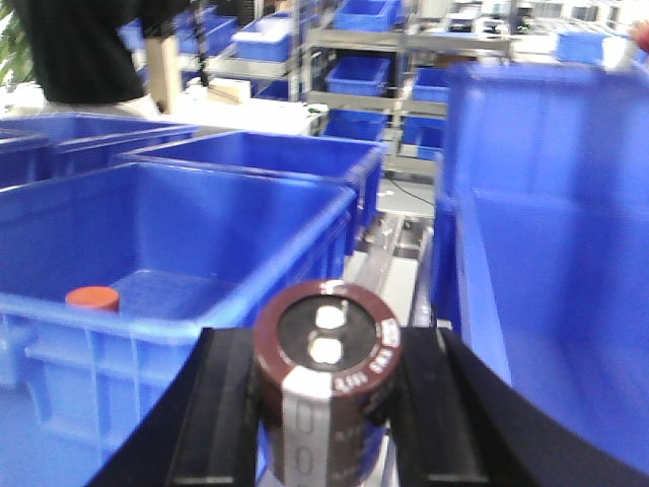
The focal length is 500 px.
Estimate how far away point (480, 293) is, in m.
0.340
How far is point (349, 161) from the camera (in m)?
1.026
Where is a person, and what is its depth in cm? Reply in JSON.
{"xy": [81, 46], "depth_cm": 152.3}
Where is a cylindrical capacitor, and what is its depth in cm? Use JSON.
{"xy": [327, 370], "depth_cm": 9.1}
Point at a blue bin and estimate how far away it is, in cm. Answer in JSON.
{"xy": [184, 228], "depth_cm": 70.1}
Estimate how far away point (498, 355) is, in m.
0.271
